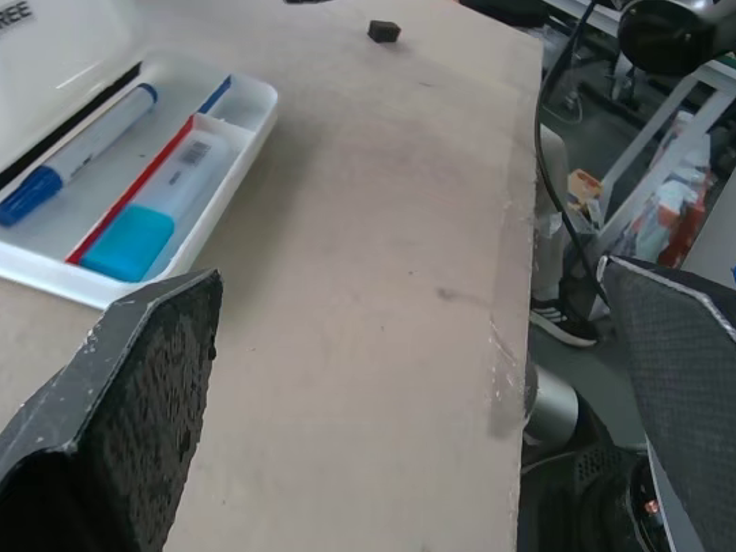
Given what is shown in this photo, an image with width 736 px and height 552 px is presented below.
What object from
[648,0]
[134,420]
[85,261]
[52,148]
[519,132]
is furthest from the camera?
[519,132]

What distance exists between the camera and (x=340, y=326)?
0.237m

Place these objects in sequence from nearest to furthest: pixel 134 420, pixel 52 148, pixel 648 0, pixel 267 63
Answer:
pixel 134 420, pixel 52 148, pixel 648 0, pixel 267 63

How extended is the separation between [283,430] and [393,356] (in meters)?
0.062

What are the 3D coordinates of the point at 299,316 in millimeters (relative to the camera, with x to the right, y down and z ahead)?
(-29, 17, 234)

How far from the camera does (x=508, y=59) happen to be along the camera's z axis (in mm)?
578

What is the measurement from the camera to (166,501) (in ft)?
0.247

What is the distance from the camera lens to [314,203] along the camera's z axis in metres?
0.292

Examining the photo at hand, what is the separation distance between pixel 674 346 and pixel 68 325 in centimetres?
18.9

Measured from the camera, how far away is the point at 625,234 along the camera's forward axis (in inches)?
56.07

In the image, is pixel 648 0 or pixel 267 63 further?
pixel 267 63

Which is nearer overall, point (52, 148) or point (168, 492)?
point (168, 492)

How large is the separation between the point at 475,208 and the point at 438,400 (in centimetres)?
15.4

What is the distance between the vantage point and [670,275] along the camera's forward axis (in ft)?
0.279

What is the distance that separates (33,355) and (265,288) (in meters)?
0.091

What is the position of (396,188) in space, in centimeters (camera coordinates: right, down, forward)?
(1.8, -5.4, 32.9)

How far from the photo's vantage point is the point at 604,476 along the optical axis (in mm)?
308

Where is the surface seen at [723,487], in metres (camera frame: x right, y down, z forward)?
(0.045, 0.027, 0.069)

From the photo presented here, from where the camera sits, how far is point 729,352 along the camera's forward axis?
0.067m

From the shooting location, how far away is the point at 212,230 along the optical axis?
0.247 m

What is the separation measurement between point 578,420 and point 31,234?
35.0 cm

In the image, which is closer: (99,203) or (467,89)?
(99,203)

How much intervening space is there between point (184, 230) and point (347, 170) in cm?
11.9
